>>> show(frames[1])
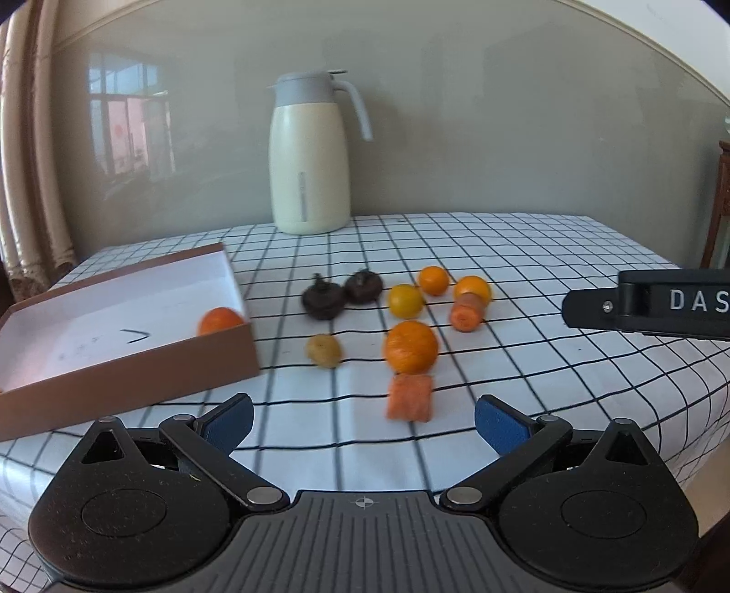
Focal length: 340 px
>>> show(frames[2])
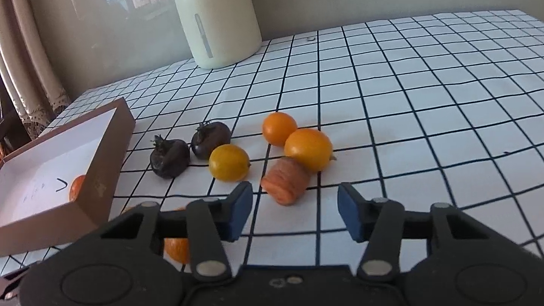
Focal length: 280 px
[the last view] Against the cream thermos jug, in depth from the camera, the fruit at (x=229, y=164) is closer.
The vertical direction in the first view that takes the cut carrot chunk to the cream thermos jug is up.
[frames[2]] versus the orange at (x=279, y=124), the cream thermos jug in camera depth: farther
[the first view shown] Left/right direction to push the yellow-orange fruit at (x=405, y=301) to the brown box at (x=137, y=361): left.
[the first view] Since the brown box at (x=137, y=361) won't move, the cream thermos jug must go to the left in the image to meet it.
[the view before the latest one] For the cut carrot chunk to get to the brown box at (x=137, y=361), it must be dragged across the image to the left.
